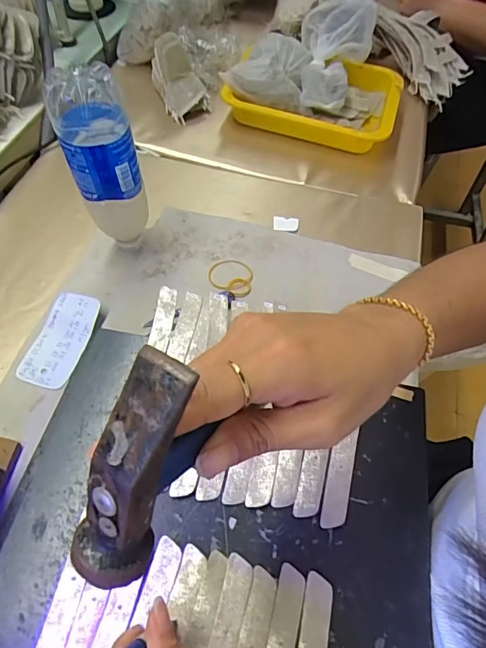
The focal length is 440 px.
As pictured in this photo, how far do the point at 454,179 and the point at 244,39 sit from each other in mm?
1025

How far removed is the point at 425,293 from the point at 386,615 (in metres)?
0.221

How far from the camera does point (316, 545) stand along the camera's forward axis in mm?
325

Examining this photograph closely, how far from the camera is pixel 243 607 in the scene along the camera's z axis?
29.9 cm

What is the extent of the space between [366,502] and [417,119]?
642 millimetres

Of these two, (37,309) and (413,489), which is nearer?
(413,489)

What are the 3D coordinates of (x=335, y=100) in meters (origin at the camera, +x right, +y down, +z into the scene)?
(0.139, -0.335, 0.662)

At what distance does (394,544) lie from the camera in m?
0.326

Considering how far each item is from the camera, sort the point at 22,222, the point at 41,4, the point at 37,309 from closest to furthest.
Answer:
1. the point at 37,309
2. the point at 22,222
3. the point at 41,4

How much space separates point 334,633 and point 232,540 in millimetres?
89

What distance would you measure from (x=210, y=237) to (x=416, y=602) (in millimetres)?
413

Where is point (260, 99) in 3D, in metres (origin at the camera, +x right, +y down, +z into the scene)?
(0.026, -0.325, 0.640)

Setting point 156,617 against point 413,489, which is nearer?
point 156,617

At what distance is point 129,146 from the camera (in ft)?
1.321

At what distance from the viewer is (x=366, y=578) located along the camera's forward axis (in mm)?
312

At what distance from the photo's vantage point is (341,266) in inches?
20.66

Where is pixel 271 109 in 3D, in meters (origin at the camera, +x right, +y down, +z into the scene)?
(0.040, -0.308, 0.636)

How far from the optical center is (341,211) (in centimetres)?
58.8

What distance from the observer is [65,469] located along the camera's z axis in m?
0.344

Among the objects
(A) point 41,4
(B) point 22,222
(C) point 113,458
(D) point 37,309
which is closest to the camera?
(C) point 113,458

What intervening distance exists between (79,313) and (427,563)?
1.260 feet

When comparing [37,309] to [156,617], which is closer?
[156,617]

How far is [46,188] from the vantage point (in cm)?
56.5
